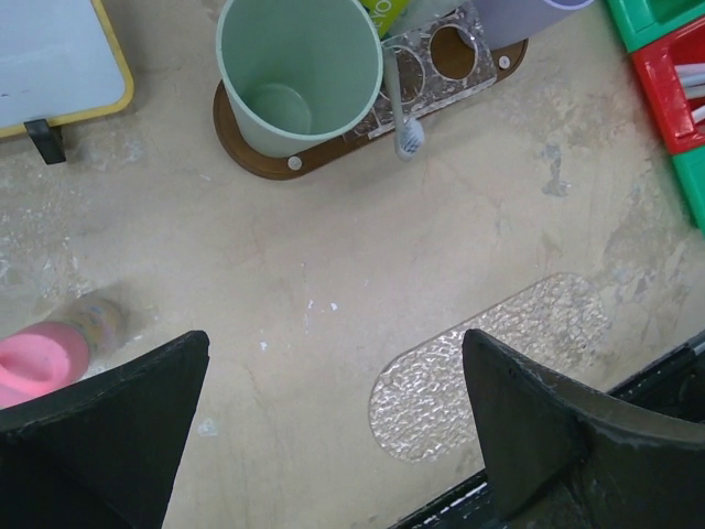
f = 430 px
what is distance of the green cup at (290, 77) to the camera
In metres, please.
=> Maybe 0.326 m.
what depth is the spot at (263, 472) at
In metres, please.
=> It's roughly 0.386 m from the lens.
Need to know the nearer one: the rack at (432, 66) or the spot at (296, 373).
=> Going with the rack at (432, 66).
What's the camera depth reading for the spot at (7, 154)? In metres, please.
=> Around 0.314 m.
